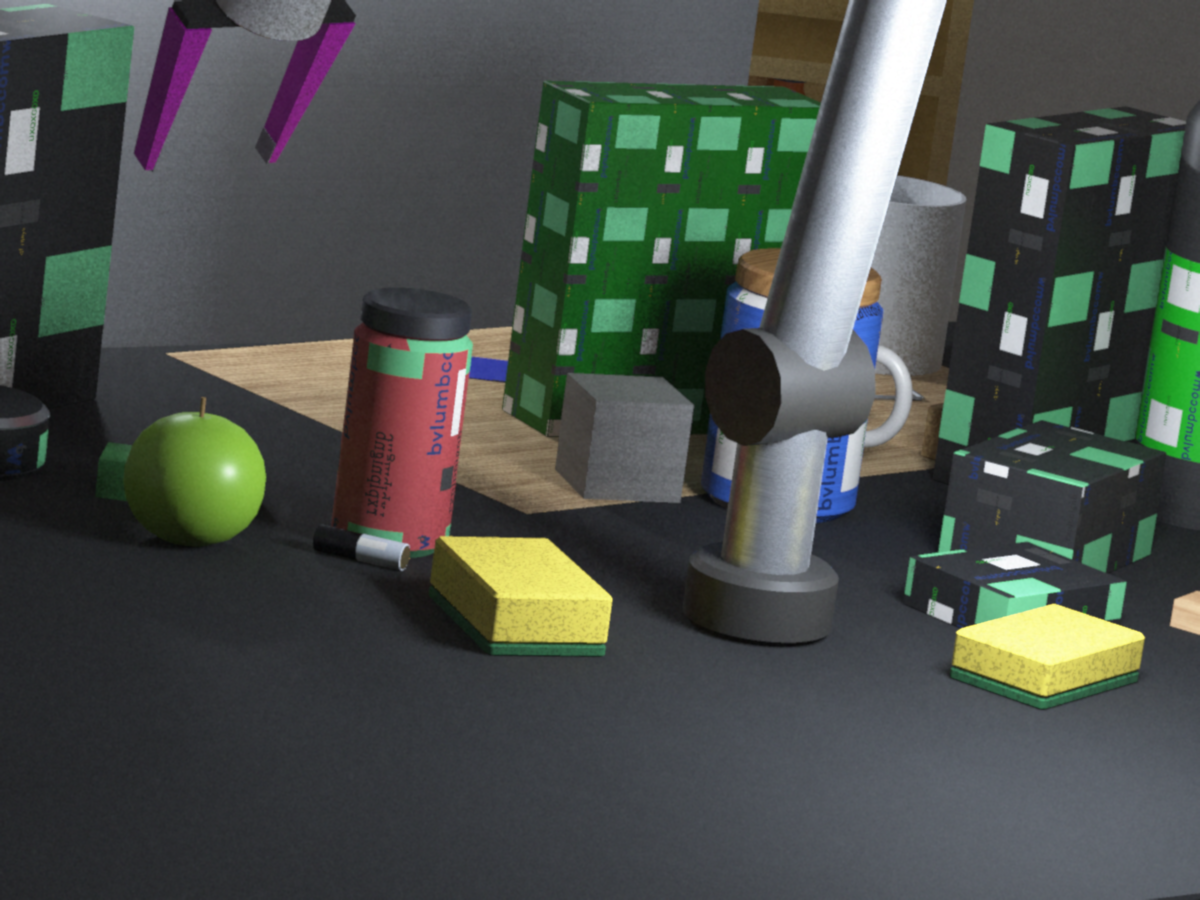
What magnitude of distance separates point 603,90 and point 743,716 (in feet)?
1.88

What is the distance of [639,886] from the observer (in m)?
2.05

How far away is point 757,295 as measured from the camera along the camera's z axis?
2635 mm

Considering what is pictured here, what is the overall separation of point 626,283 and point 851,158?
0.43 meters

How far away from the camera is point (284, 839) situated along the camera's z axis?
2053 mm

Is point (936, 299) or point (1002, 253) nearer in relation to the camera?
point (1002, 253)

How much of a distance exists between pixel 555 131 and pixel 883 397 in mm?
329

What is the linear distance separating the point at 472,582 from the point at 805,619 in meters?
0.18

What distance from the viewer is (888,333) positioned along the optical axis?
302.4 centimetres

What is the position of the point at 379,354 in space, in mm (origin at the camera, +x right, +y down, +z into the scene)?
(-115, -50, 2461)

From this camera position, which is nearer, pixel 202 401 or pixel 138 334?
pixel 202 401

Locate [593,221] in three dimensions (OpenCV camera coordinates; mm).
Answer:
(-4, -132, 2742)

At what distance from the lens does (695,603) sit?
7.978ft

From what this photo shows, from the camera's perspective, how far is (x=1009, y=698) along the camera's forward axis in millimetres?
2387

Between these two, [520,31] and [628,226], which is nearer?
[628,226]

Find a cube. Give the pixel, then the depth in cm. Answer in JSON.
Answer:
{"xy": [623, 438], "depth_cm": 264.6}

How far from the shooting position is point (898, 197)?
309.0 cm

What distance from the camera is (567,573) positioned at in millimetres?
2388
